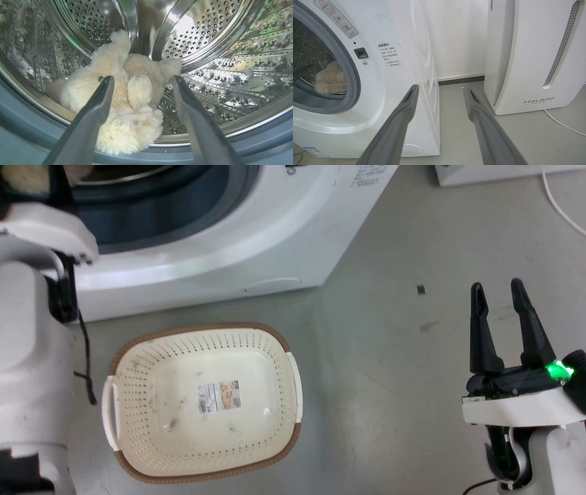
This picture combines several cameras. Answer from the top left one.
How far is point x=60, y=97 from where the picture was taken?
Estimated at 171 mm.

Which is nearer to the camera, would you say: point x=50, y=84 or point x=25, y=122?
That's point x=25, y=122.

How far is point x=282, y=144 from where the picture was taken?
Somewhere near 152 mm.

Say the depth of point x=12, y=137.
About 109 mm.

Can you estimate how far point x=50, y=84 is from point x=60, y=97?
That's roughly 21 mm.

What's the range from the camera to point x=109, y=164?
Depth: 169 mm.

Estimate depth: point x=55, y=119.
It's roughly 152 mm from the lens.

